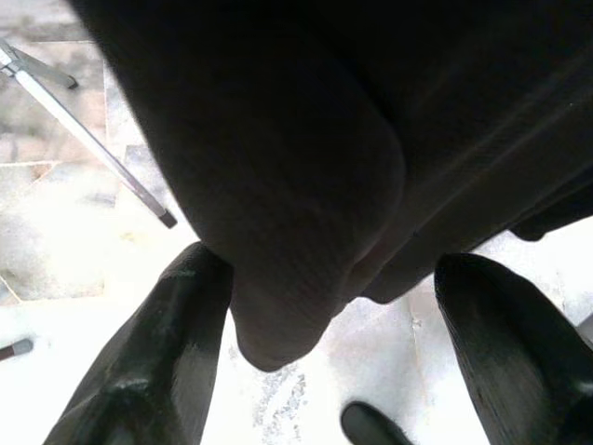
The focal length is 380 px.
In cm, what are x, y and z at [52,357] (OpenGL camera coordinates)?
(-46.0, -25.4, -71.5)

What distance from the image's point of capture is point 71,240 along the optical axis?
785 mm

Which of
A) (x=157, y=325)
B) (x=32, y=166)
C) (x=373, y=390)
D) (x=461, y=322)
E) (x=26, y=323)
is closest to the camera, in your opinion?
(x=157, y=325)

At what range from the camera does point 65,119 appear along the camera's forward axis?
24.54 inches

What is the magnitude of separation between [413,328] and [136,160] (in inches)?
26.20

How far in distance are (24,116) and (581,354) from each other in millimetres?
1111

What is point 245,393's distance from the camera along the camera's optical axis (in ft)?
2.169

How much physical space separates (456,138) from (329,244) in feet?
0.104

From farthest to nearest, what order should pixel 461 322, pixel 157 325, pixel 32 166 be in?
pixel 32 166 → pixel 461 322 → pixel 157 325

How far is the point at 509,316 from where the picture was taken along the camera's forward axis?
7.0cm

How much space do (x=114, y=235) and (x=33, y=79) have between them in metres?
0.316

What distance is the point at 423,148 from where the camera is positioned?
0.237 ft

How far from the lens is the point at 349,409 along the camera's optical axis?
2.066ft

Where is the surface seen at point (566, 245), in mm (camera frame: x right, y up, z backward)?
(516, -44, -714)

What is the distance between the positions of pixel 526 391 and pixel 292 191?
0.051m

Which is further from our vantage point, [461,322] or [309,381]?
[309,381]

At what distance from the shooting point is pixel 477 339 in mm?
77

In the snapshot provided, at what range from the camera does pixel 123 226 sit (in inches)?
30.87

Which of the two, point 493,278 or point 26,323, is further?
point 26,323

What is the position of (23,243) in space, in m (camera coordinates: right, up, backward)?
(-0.571, -0.044, -0.792)

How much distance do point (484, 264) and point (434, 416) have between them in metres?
0.646

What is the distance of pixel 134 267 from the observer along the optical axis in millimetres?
755

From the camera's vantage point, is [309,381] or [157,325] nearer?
[157,325]
